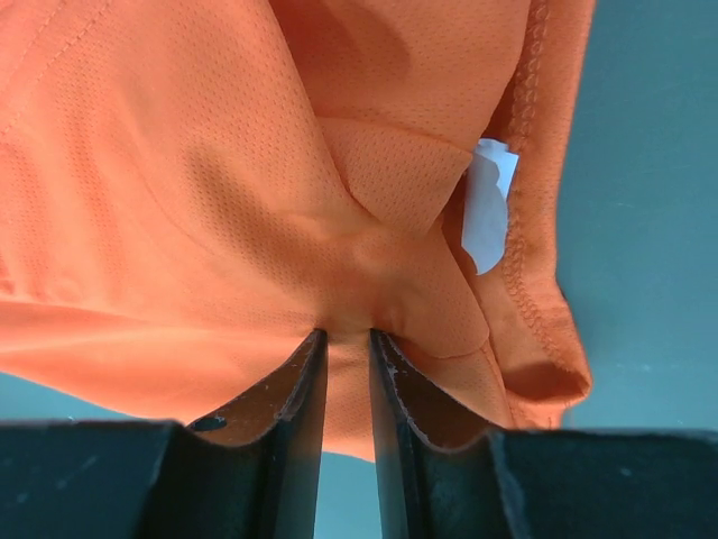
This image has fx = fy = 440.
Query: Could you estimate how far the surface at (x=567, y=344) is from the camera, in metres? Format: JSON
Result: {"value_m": 0.128}
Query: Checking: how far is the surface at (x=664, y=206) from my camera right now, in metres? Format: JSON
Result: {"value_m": 0.100}
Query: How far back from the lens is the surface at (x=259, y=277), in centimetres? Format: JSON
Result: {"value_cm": 13.4}
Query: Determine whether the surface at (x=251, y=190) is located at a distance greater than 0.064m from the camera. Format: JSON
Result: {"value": true}
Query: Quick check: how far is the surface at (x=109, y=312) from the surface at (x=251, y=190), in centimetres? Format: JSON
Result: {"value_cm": 9.2}
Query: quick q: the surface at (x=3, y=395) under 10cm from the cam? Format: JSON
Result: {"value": false}
